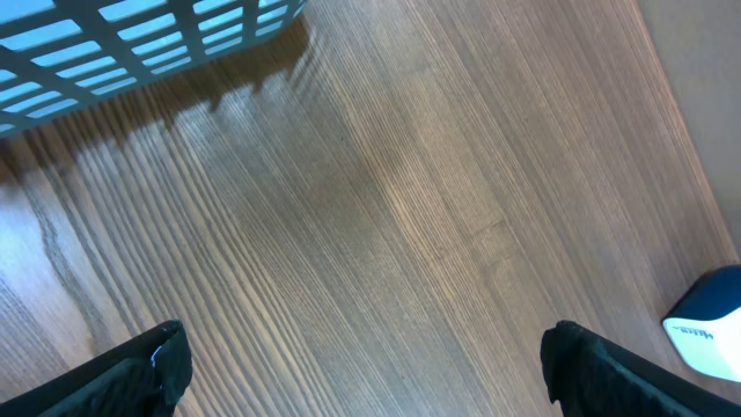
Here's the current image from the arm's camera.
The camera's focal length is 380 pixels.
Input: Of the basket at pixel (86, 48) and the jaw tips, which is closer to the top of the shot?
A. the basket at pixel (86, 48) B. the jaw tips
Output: A
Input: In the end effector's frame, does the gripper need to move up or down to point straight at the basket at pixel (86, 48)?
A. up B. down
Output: A
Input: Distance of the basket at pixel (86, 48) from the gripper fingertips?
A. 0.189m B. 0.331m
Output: A
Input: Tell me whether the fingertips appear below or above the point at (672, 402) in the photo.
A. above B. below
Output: A
